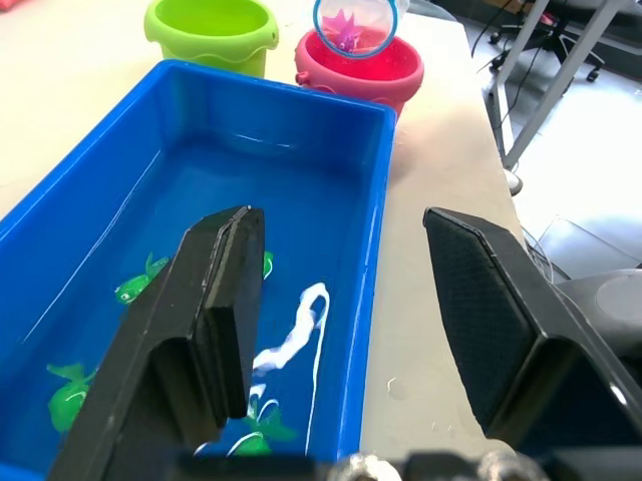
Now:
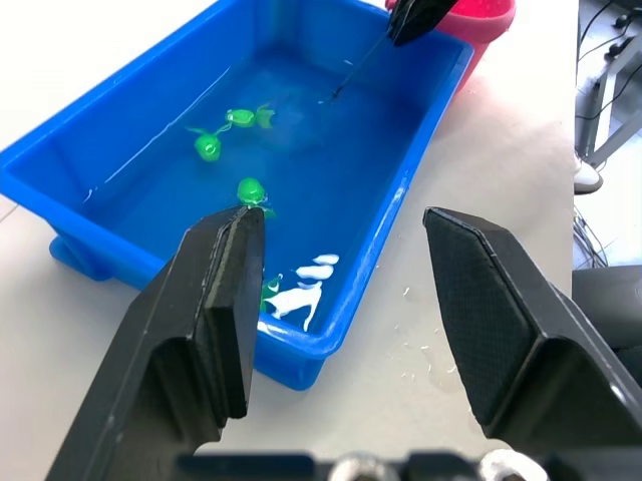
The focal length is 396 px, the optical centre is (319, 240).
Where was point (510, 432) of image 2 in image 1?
on the gripper
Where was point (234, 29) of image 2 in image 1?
[143, 130]
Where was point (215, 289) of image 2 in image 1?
on the gripper
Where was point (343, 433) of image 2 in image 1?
out of view
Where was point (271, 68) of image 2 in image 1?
[190, 158]
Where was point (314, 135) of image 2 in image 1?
hidden
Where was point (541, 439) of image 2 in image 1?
on the gripper
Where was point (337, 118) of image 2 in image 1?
[269, 195]
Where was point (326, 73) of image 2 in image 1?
[248, 152]
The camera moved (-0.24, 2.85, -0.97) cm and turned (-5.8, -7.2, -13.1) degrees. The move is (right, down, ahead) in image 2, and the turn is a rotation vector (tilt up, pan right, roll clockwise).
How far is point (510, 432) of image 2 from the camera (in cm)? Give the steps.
In image 1: it moves with the camera, so can't triangulate
Depth: about 6.6 cm
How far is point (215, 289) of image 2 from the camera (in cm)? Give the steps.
In image 1: it moves with the camera, so can't triangulate
Depth: about 6.1 cm
